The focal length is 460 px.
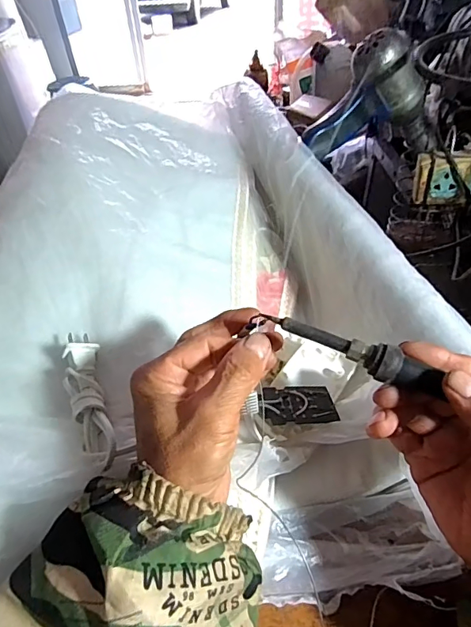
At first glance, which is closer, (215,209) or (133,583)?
(133,583)

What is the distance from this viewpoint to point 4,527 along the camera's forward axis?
283 mm

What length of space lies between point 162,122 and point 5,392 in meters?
0.400

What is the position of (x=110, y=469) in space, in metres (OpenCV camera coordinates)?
(-0.082, 0.102, 0.288)

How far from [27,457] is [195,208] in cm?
31.2

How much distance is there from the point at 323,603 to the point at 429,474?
0.416ft

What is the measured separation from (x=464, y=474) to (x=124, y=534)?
0.205 meters

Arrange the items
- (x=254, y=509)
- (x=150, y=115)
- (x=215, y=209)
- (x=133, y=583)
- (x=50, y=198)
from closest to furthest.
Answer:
(x=133, y=583) → (x=254, y=509) → (x=50, y=198) → (x=215, y=209) → (x=150, y=115)

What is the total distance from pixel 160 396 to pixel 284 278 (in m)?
0.273

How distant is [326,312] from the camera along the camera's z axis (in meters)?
0.460

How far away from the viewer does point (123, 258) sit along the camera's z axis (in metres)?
0.425

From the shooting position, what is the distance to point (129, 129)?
0.563 metres

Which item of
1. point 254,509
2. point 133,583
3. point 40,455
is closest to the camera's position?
point 133,583

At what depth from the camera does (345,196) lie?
474 mm

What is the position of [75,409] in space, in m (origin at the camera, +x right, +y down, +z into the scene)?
(-0.114, 0.069, 0.319)

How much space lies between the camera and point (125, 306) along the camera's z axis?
1.295 ft

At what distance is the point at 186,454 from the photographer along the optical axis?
24.2cm

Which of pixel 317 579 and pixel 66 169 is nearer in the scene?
pixel 317 579

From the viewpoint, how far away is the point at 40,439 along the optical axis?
0.312 m

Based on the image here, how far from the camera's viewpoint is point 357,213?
456 mm

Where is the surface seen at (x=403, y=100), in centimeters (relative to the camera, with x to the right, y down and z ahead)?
(18.9, -23.8, 54.2)

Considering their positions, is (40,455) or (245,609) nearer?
(245,609)

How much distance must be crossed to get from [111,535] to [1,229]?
1.071 feet
